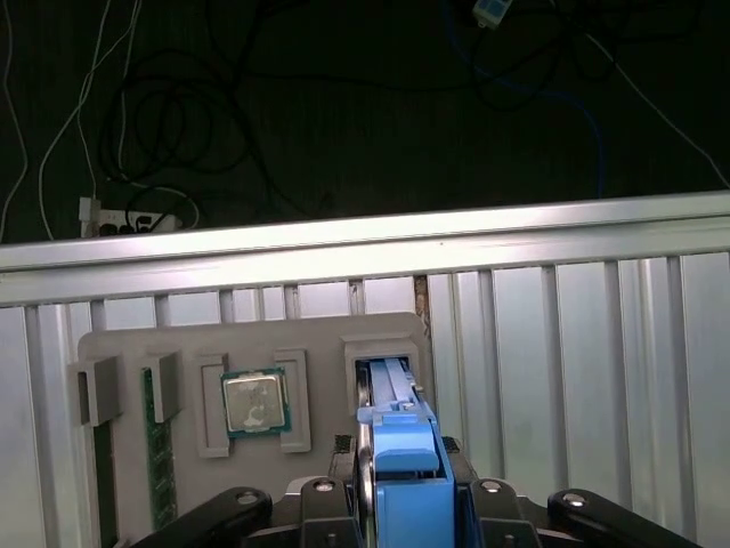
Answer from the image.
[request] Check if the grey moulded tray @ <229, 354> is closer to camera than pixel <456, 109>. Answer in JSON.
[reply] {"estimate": true}
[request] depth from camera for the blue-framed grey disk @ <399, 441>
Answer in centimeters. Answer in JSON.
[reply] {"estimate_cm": 12.6}
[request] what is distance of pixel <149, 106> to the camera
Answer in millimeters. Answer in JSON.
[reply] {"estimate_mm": 1106}
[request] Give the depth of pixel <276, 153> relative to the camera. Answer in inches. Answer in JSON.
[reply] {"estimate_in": 43.6}
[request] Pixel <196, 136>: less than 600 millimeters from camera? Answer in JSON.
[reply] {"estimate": false}
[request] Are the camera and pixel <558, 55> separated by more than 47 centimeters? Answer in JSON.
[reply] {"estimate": true}
